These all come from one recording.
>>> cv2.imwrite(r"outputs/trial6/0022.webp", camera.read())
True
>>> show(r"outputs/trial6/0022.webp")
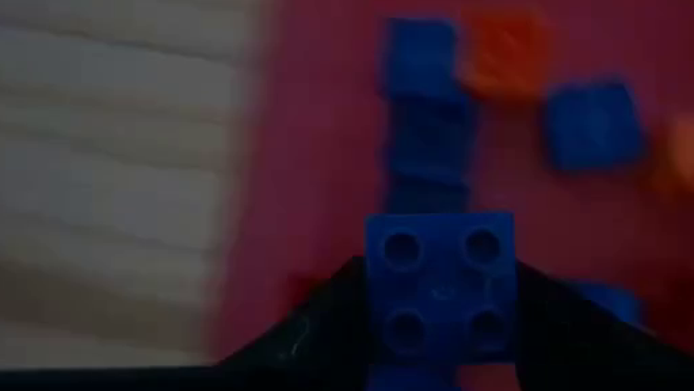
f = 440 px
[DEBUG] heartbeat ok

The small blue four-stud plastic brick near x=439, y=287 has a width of 2.9 centimetres.
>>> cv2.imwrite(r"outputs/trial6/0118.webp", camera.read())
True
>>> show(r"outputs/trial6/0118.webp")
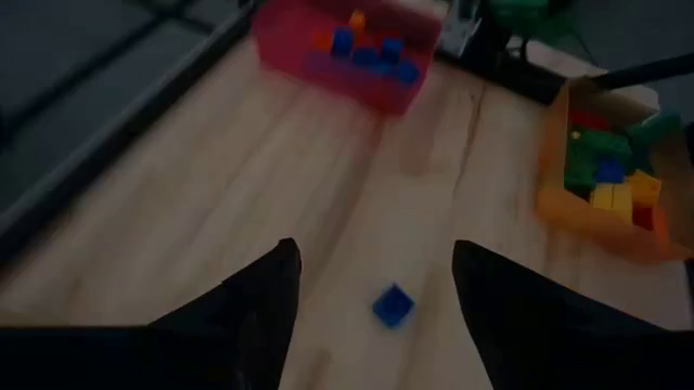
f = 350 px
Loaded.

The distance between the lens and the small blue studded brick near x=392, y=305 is 35.8 centimetres.
